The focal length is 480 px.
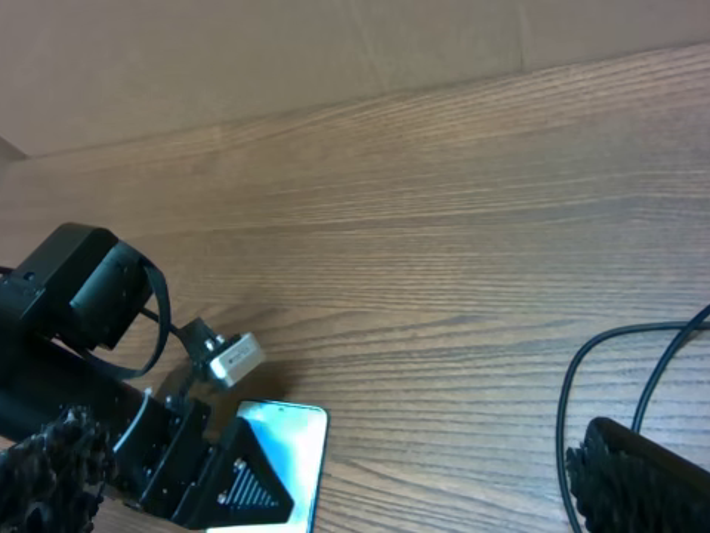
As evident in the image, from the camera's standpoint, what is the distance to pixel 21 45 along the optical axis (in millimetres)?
586

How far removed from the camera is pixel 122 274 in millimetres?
296

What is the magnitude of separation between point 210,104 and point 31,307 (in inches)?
16.54

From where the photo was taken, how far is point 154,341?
50.1 cm

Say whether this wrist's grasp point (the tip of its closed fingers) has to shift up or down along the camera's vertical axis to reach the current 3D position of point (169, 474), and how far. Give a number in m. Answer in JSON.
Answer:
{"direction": "down", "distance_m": 0.085}

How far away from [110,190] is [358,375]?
487mm

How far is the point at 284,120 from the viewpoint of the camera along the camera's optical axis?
58.5cm

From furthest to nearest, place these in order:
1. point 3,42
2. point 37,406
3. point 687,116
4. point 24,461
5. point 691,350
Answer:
point 3,42 > point 687,116 > point 691,350 > point 37,406 > point 24,461

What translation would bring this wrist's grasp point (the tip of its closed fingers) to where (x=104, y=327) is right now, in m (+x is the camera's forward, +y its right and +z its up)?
(0.193, -0.151, -0.003)

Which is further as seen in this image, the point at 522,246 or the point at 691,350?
the point at 522,246

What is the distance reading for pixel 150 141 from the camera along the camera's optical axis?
0.689m

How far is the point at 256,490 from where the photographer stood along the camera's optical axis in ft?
1.007

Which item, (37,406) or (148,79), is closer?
(37,406)

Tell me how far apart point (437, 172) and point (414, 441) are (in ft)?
0.797

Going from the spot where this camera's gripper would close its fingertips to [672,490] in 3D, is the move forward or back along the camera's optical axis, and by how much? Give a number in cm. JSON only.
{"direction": "back", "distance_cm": 2.5}

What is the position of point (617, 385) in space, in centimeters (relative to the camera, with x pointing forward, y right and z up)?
(31.6, 17.3, -7.8)

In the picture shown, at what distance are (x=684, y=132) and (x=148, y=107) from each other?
0.607 metres

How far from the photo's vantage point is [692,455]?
0.932 ft

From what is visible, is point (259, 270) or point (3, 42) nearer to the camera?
point (259, 270)

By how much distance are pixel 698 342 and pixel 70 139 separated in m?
0.843

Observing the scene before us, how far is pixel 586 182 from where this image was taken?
0.390 metres

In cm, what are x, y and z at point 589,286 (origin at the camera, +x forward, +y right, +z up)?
(35.2, 17.2, -1.5)

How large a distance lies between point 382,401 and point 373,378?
0.068ft

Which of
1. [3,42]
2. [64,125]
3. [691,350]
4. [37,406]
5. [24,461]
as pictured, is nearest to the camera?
[24,461]

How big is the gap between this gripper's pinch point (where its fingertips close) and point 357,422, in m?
0.293

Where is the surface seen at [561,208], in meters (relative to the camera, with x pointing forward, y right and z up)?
(0.388, 0.167, 0.047)

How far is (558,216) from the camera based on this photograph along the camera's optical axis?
386mm
